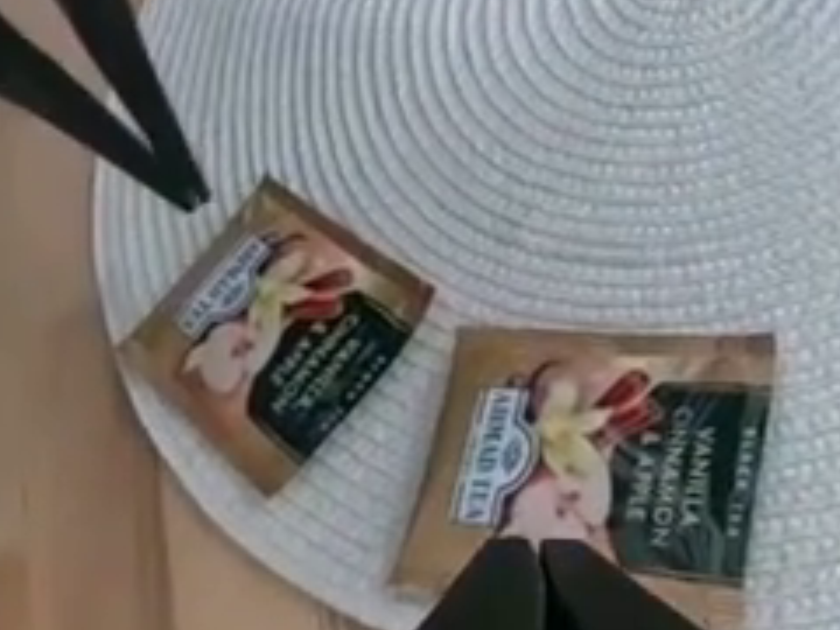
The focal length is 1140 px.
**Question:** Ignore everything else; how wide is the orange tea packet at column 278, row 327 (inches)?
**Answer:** It's about 2.5 inches across.

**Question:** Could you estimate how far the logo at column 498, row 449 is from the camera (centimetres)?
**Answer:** The logo at column 498, row 449 sits about 25.3 centimetres away.

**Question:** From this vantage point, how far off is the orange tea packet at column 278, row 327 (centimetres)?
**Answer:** Approximately 29.0 centimetres.

